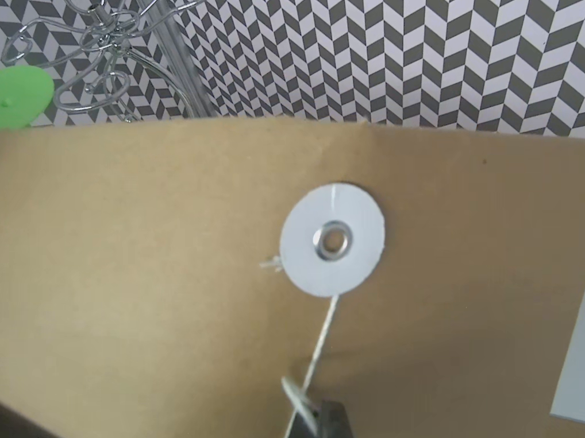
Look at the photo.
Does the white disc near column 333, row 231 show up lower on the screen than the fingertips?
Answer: No
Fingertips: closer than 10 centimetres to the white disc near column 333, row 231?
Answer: Yes
